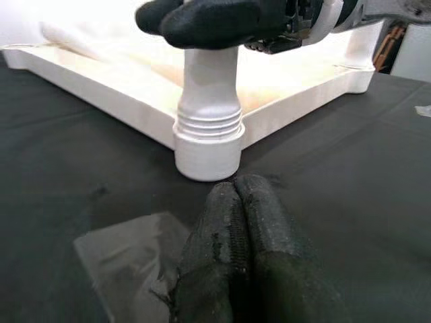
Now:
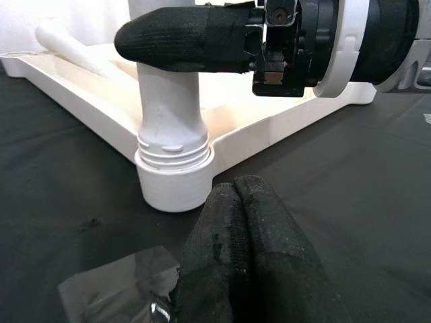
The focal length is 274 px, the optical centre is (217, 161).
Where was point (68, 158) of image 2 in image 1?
[79, 139]
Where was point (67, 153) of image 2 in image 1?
[77, 134]
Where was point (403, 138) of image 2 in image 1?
[398, 126]
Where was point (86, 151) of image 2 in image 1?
[97, 133]
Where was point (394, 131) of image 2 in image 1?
[389, 120]
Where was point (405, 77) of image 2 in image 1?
moved
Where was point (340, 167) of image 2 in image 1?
[341, 149]
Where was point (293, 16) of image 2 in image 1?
out of view
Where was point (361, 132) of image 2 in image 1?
[359, 120]
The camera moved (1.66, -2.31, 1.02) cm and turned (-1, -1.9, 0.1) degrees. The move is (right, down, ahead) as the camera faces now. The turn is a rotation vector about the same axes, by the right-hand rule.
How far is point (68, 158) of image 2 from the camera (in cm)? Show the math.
Match in image 1: (79, 139)
Lens distortion: small
Without the rotation = (79, 139) rotated by (1, 1.9, -0.1) degrees = (90, 135)
Disparity in y = 135 − 158 = -23 px
Pixels from centre = 135 − 161 = -26 px
Depth = (focal length × move down − pixels from centre × move ahead) / disparity = (274 × (-2.31) − (-26) × 1.02) / (-23) = (-632.94 − (-26.52)) / (-23) = -606.42 / (-23) = 26.4 cm
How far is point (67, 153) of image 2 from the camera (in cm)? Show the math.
Match in image 1: (77, 134)
Lens distortion: small
Without the rotation = (77, 134) rotated by (1, 1.9, -0.1) degrees = (88, 130)
Disparity in y = 130 − 153 = -23 px
Pixels from centre = 130 − 161 = -31 px
Depth = (focal length × move down − pixels from centre × move ahead) / disparity = (274 × (-2.31) − (-31) × 1.02) / (-23) = (-632.94 − (-31.62)) / (-23) = -601.32 / (-23) = 26.1 cm
